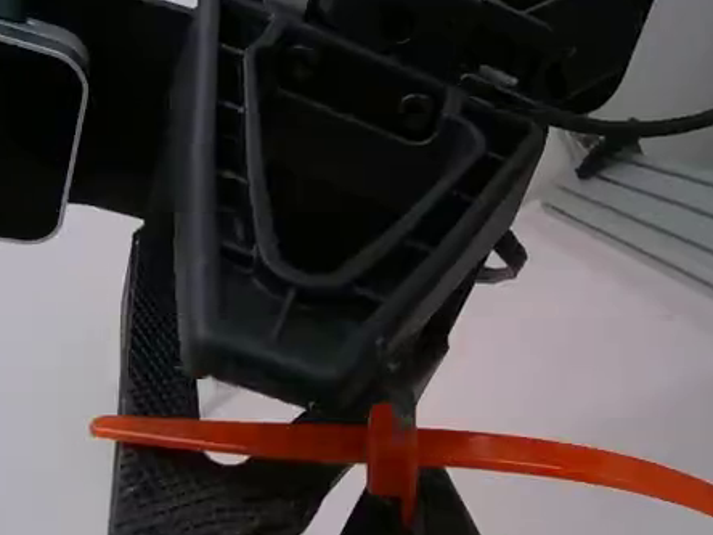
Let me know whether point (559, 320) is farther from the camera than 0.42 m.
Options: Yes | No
Yes
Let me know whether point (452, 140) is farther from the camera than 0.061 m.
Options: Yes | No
Yes
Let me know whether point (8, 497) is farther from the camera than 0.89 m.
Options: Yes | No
No
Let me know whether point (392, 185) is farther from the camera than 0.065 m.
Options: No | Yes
Yes
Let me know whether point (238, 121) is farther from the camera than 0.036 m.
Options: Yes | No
Yes
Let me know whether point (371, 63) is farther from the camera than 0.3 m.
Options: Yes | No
No
